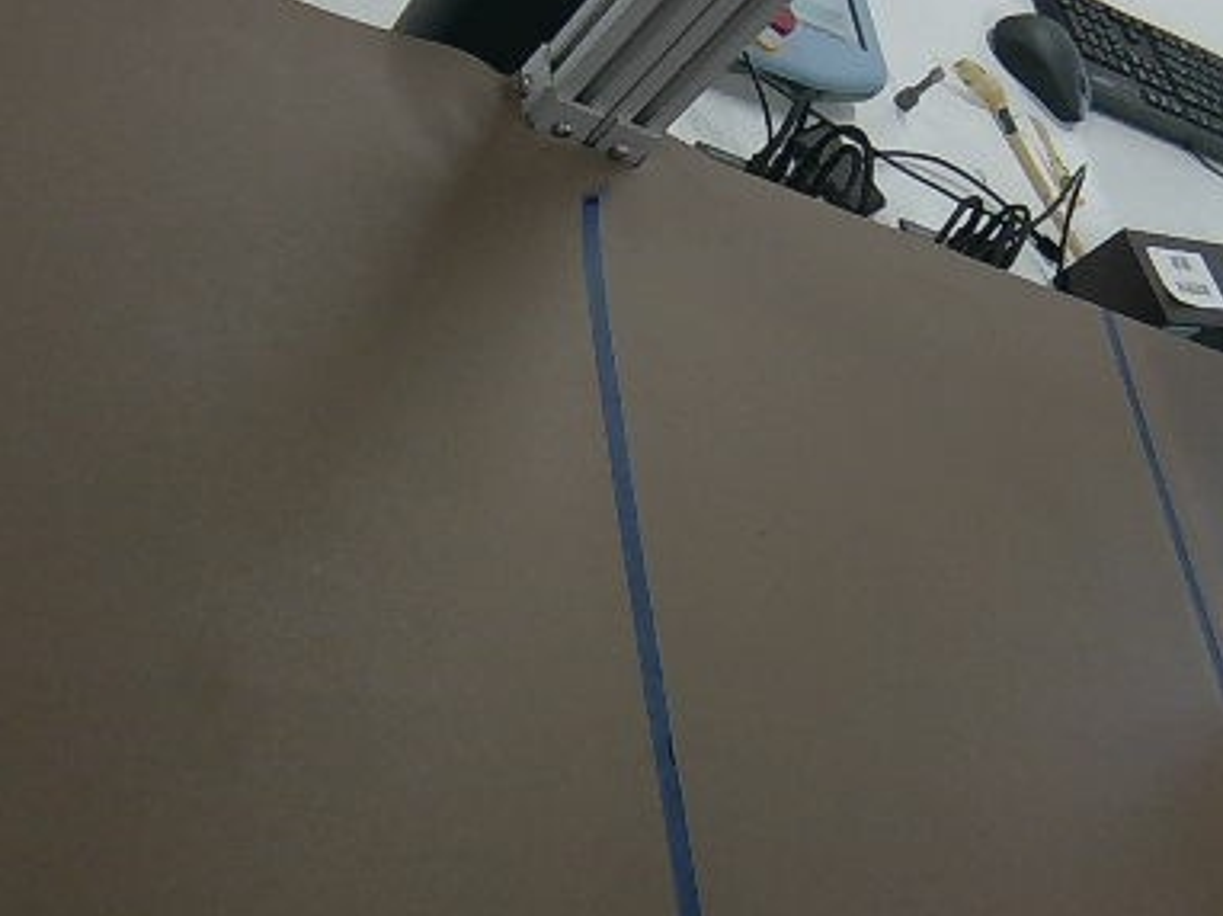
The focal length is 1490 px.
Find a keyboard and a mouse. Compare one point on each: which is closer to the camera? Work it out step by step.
Keyboard: pixel (1157, 81), depth ~ 137.6 cm
Mouse: pixel (1035, 49), depth ~ 123.3 cm
Depths: 123.3 < 137.6
Closer to the camera: mouse
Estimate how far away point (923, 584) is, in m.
0.695
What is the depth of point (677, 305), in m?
0.682
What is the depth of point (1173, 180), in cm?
133.8
